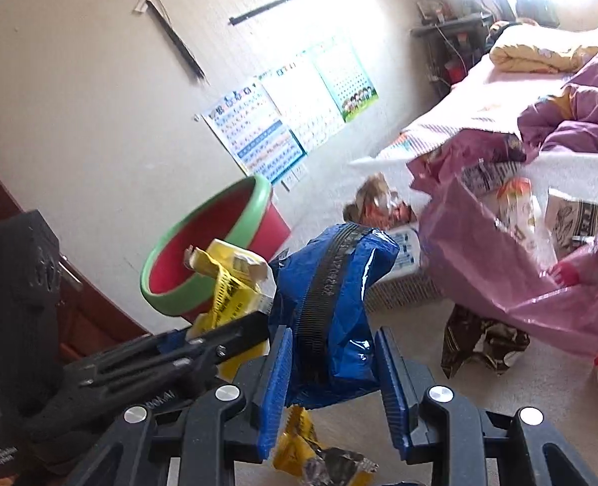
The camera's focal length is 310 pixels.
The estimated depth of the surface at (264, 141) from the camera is 171.2 centimetres.
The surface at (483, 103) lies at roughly 107.2 centimetres from the camera.
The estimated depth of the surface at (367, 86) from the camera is 201.4 centimetres.
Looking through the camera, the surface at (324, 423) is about 19.6 centimetres away.
